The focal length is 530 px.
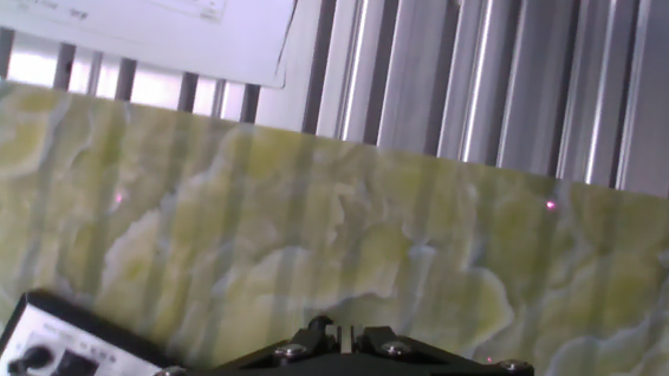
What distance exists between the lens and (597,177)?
1.062 feet

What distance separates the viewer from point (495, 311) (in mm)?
321

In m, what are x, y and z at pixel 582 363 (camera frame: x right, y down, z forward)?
(0.150, 0.106, 0.320)

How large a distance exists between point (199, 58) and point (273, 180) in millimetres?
88

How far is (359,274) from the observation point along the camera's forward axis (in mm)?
325

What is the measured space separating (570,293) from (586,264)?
2.1 cm

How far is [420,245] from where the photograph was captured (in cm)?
32.4

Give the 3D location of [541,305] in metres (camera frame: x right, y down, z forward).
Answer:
(0.126, 0.071, 0.321)

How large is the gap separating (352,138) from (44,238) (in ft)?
0.642

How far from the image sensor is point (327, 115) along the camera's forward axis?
1.082 ft

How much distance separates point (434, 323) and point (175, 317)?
157 millimetres

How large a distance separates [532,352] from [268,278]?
16.6 cm

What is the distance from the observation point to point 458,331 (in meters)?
0.322

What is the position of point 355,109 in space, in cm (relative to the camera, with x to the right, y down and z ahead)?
(1.3, -4.9, 32.9)

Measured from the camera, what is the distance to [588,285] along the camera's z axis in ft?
1.051

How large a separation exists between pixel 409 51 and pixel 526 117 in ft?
0.273

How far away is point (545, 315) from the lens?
321mm

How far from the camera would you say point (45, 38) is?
0.336 meters
